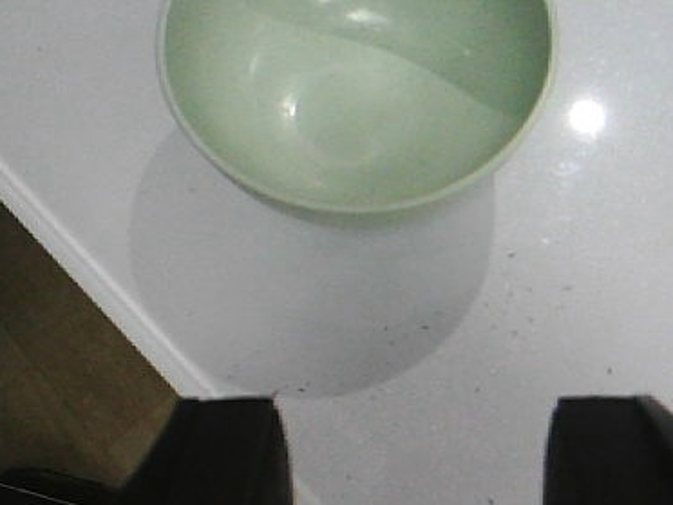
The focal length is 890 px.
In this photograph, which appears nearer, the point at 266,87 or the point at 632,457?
the point at 632,457

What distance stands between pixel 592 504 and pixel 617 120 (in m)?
0.285

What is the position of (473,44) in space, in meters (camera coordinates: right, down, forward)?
(0.051, -0.078, 0.328)

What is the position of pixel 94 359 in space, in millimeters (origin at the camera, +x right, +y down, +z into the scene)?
(-288, 127, 1096)

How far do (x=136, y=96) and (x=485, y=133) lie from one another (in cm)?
14.2

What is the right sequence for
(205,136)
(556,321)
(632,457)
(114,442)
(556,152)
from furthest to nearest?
(114,442) → (556,152) → (556,321) → (205,136) → (632,457)

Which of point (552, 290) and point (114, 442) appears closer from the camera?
point (552, 290)

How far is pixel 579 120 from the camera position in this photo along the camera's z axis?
1.150ft

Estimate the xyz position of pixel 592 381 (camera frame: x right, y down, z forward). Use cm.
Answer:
(9.0, 4.5, 31.1)

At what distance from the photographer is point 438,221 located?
336mm

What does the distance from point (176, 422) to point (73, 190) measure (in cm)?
25.9

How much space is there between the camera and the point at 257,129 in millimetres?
328

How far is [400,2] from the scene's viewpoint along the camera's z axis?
0.343 metres

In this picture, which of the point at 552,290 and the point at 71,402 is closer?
the point at 552,290

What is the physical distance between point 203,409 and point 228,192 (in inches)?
9.49

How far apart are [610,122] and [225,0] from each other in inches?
6.18

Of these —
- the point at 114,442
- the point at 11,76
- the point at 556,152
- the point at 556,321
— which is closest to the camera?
the point at 556,321

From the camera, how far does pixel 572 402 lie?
0.109m

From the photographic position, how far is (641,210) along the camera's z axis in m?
0.335

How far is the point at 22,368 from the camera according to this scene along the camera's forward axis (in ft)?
3.600

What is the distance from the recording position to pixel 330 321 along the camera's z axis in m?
0.323

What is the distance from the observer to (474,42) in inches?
12.90

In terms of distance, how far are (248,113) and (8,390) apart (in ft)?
2.837
